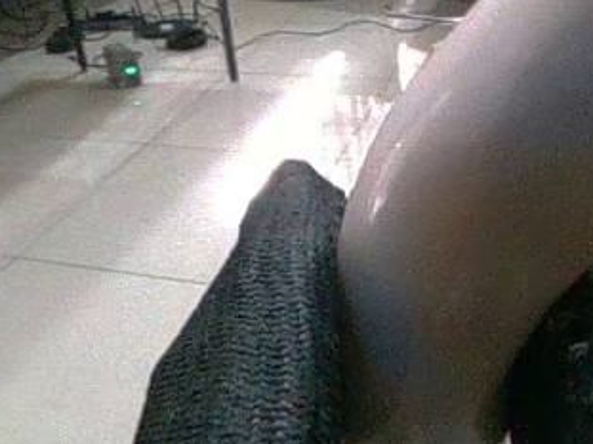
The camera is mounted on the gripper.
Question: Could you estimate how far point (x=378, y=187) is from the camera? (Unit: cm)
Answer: around 7.3 cm

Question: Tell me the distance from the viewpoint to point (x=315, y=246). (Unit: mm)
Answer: around 80 mm

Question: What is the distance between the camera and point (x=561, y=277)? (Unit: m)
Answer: around 0.064 m

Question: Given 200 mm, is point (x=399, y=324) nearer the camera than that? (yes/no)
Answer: yes

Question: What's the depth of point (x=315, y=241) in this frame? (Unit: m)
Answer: around 0.080 m

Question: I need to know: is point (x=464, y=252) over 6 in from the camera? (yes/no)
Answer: no

